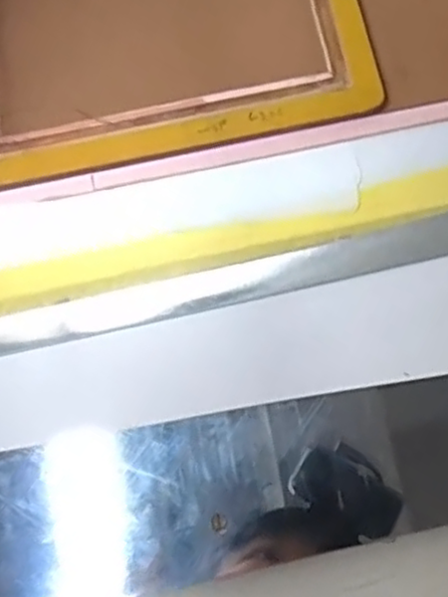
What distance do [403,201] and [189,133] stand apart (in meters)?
0.12

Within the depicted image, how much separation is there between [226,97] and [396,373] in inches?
6.66

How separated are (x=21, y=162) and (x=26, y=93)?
4.6cm

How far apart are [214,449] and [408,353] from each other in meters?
0.10

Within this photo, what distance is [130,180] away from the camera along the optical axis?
36.6cm

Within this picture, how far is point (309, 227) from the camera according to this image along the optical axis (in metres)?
0.35

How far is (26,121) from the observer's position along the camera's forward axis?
38.9cm

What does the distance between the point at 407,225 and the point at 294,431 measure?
0.379ft

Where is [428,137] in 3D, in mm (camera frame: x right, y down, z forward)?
(107, -85, 350)

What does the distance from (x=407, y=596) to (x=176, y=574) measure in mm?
104

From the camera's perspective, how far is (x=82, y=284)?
0.36 meters

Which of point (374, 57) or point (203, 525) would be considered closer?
point (203, 525)

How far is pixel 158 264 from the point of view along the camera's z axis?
0.35m

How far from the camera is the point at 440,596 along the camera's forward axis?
0.31m

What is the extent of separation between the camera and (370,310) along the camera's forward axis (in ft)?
1.09

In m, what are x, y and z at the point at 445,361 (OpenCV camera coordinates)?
(0.105, 0.030, 0.323)

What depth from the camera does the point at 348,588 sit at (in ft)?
1.03

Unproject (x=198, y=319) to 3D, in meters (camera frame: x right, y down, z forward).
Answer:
(-0.012, 0.010, 0.350)

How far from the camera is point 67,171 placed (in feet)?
1.21
